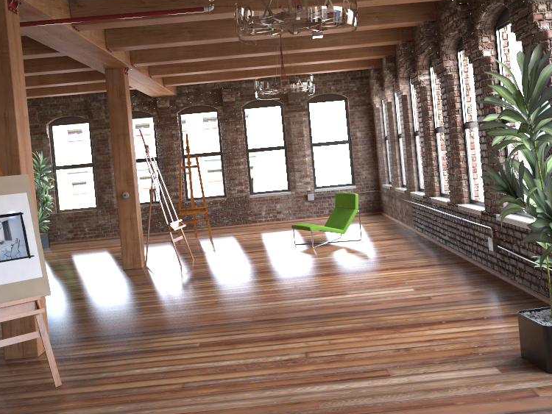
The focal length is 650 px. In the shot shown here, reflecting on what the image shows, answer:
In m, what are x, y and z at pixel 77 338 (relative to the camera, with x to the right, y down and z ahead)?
(-1.85, 1.22, 6.22)

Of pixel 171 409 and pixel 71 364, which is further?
pixel 71 364

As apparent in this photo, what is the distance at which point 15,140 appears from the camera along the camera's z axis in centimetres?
558

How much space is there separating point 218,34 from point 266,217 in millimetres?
7009

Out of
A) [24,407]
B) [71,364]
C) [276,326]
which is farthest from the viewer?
[276,326]

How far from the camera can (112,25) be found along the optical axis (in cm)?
708

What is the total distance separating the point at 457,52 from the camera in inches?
327

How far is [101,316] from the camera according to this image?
7.06 metres

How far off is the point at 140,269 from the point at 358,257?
10.8ft

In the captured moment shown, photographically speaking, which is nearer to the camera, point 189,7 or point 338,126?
point 189,7

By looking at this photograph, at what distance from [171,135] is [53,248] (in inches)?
138

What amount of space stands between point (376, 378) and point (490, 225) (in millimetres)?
3451

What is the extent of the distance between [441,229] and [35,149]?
378 inches

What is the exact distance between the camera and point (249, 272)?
8872mm

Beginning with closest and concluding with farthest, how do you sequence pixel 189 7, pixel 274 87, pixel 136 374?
pixel 136 374 < pixel 189 7 < pixel 274 87

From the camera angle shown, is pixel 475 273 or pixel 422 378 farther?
pixel 475 273

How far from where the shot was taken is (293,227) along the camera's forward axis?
36.1 ft

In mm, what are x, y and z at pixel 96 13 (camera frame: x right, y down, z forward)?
(-1929, -2082, 6933)

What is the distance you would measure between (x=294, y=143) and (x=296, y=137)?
0.54 feet

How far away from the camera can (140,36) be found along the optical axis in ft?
27.5

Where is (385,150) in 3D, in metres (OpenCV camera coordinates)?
(2.41, -1.25, 14.28)

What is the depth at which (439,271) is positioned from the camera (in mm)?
7708

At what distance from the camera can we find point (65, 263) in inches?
451
